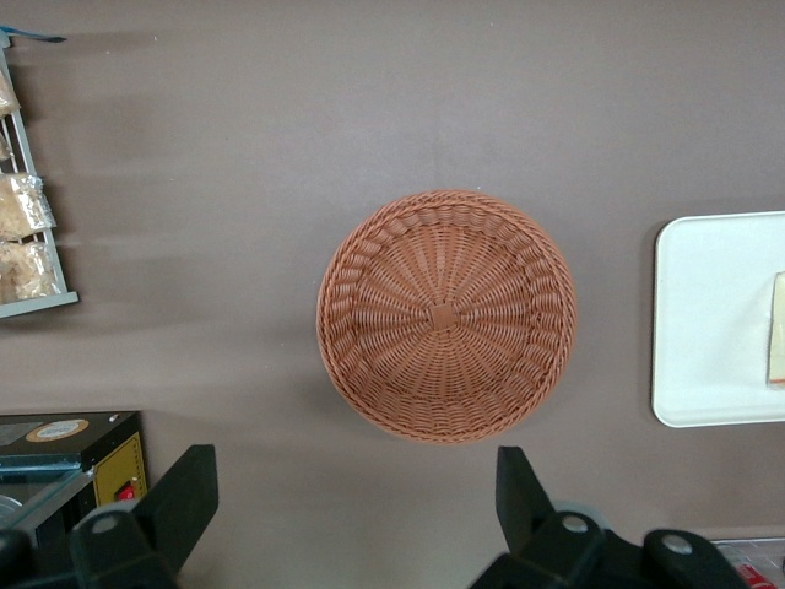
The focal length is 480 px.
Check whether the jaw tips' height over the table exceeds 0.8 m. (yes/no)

no

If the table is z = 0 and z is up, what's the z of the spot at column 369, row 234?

0.053 m

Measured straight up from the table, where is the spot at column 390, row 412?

0.039 m

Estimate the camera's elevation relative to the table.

0.582 m

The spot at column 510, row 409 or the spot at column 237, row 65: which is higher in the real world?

the spot at column 510, row 409

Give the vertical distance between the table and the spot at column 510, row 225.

0.051 m

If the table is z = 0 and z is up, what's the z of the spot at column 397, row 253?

0.015 m

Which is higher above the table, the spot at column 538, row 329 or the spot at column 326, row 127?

the spot at column 538, row 329

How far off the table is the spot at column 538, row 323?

0.025 m

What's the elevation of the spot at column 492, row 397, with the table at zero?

0.023 m

